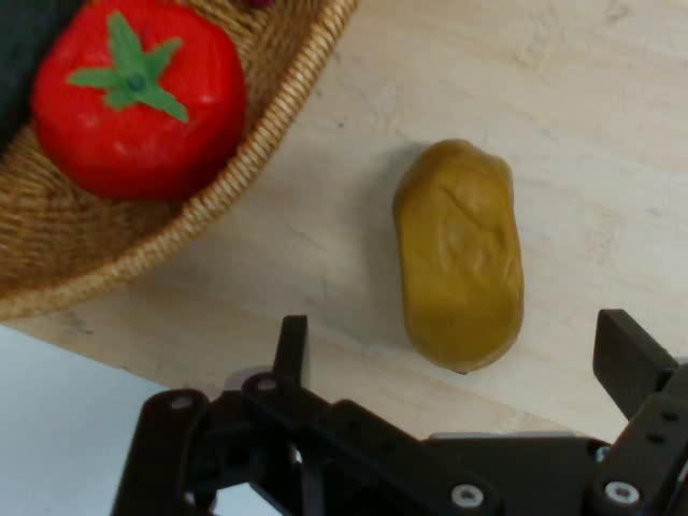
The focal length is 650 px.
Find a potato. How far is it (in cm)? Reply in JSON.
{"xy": [461, 255], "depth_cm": 23.9}
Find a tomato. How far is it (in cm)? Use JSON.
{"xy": [134, 97], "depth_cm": 22.9}
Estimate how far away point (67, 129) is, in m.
0.230
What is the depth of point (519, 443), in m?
0.117
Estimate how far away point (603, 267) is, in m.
0.283
